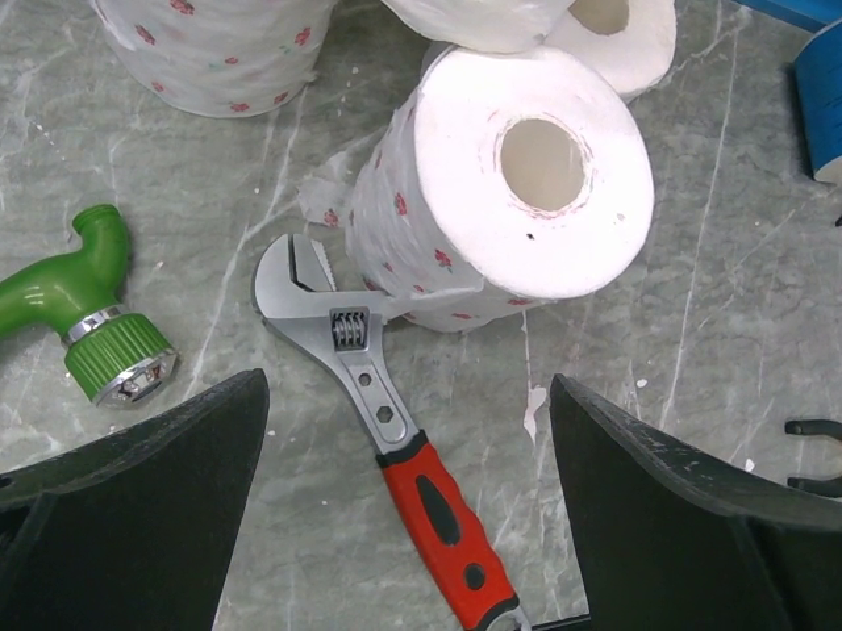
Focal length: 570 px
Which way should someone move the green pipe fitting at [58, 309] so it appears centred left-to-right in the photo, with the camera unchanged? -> right
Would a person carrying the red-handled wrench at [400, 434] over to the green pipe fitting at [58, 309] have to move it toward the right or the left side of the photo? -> left
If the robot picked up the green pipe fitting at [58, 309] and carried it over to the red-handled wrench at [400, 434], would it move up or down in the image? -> down
